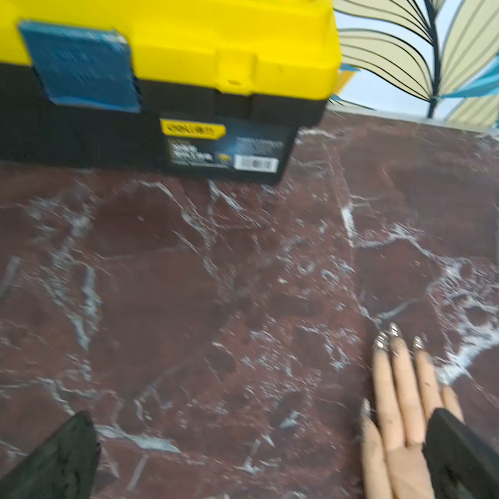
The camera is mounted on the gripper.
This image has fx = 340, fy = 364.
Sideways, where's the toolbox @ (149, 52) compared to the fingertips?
Left: 7.1 cm.

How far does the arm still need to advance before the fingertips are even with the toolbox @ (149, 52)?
18.2 cm.

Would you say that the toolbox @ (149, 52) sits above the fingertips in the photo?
Yes.

